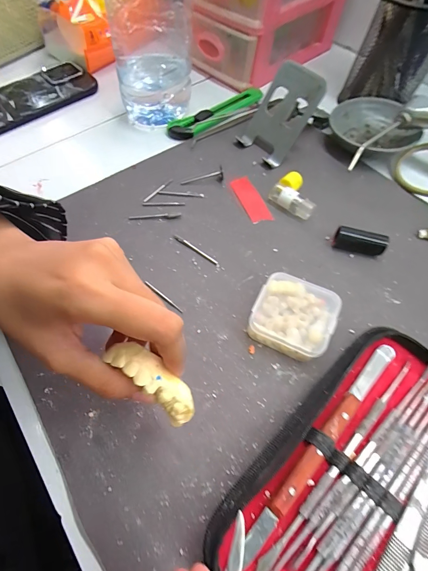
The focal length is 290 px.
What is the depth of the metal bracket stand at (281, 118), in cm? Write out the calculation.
Edge pixels: (318, 74), (263, 162)
True size parallel to the image plane ≈ 10.5 cm
Apparent size = √((318 − 263)² + (162 − 74)²) = 104 px
Distance from the camera = focal length × true size ÷ apparent size = 290 × 10.5 ÷ 104 = 29.3 cm
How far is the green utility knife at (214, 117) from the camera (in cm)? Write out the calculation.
Edge pixels: (167, 134), (262, 94)
True size parallel to the image plane ≈ 12.6 cm
Apparent size = √((262 − 167)² + (134 − 94)²) = 103 px
Distance from the camera = focal length × true size ÷ apparent size = 290 × 12.6 ÷ 103 = 35.5 cm
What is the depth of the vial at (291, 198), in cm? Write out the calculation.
Edge pixels: (274, 184), (313, 211)
True size parallel to the image plane ≈ 4.5 cm
Apparent size = √((313 − 274)² + (211 − 184)²) = 47 px
Distance from the camera = focal length × true size ÷ apparent size = 290 × 4.5 ÷ 47 = 27.8 cm
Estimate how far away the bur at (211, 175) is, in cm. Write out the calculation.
Edge pixels: (180, 185), (222, 168)
True size parallel to the image plane ≈ 4.7 cm
Apparent size = √((222 − 180)² + (185 − 168)²) = 45 px
Distance from the camera = focal length × true size ÷ apparent size = 290 × 4.7 ÷ 45 = 30.3 cm
